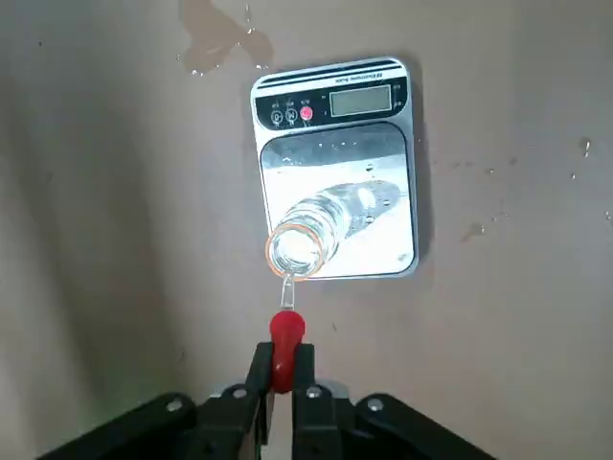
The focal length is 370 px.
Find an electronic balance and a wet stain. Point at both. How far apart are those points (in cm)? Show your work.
Electronic balance: pixel (335, 100), depth ≈ 33.7 cm
Wet stain: pixel (215, 43), depth ≈ 36.5 cm
Difference across the image ≈ 13.4 cm
Depth difference = 36.5 - 33.7 = 2.8 cm
Distance = √(difference across the image² + depth difference²) = √(13.4² + 2.8²) = 13.7 cm
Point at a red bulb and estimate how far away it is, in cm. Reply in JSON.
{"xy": [284, 334], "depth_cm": 15.4}
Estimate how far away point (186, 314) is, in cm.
45.8
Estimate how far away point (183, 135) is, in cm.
39.7
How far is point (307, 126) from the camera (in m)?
0.347
